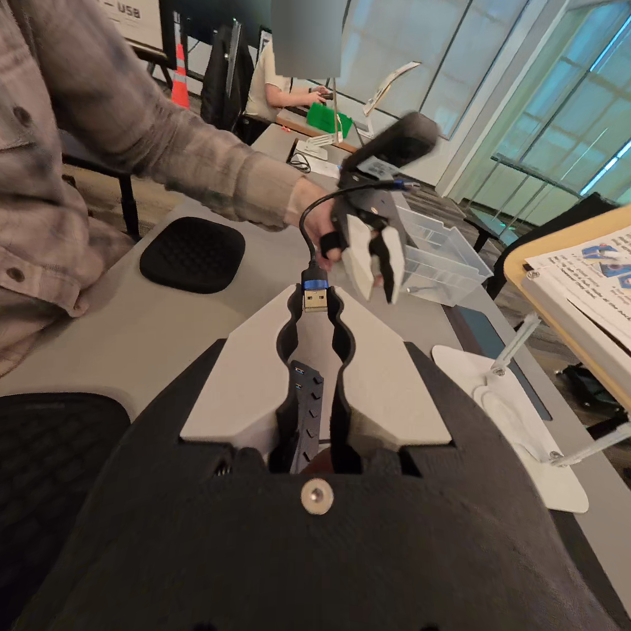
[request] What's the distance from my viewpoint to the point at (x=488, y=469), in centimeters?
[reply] I'd estimate 5.8 cm.
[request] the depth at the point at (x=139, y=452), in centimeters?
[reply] I'd estimate 6.0 cm.
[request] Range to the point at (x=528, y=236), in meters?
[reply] Approximately 1.408 m.
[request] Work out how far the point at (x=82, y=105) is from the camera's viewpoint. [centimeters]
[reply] About 29.7 cm.
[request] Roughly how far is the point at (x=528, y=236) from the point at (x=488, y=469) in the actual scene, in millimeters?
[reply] Close to 1795 mm.
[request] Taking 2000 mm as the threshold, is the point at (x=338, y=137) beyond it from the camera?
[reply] no
